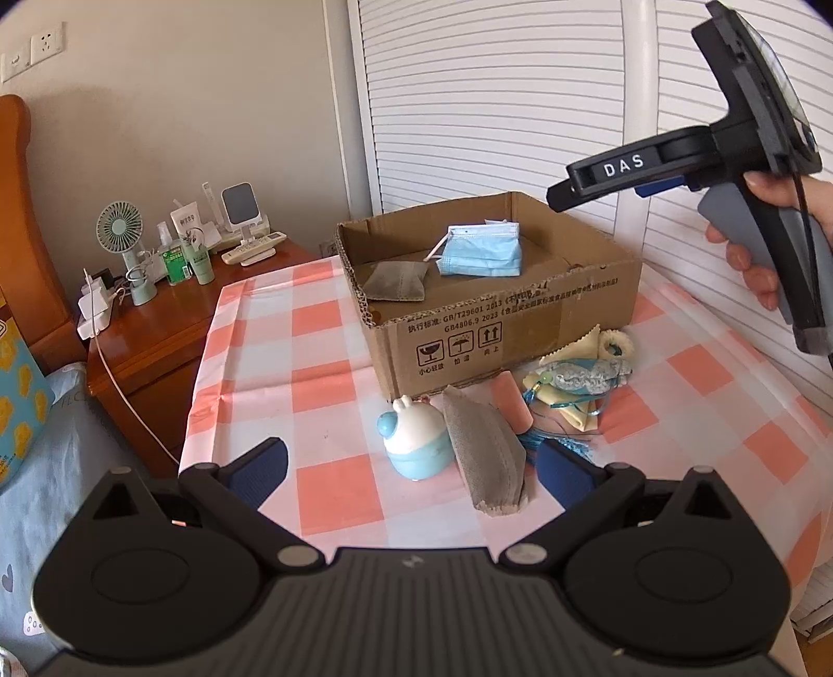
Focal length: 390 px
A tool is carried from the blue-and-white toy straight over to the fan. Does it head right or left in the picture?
Left
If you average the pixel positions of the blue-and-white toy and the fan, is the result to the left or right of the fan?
Right
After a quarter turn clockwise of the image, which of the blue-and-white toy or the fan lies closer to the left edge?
The blue-and-white toy
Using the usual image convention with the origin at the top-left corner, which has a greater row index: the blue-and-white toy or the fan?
The blue-and-white toy
